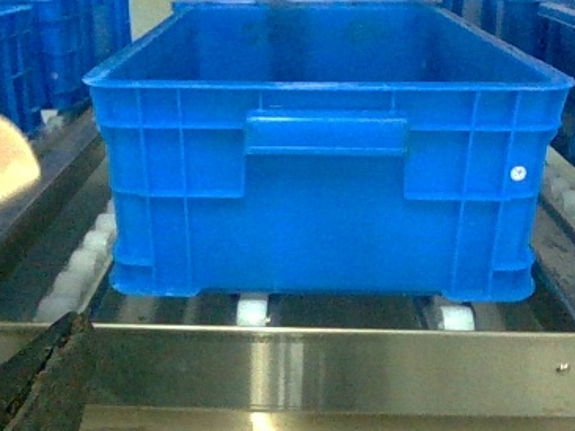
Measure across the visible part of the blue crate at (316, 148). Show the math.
True span ~ 28.9 cm
Endpoints: (108, 145), (544, 152)
Span in pixels = sqrt((544 - 108)**2 + (152 - 145)**2) = 436 px
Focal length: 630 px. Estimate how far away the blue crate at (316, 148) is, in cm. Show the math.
Depth = focal length * true span / span in pixels = 630 * 28.9 / 436 = 41.8 cm
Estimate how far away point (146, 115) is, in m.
0.403
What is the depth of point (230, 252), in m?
0.444
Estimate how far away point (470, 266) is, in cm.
44.3
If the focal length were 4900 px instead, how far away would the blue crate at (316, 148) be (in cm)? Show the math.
Depth = focal length * true span / span in pixels = 4900 * 28.9 / 436 = 324.8 cm
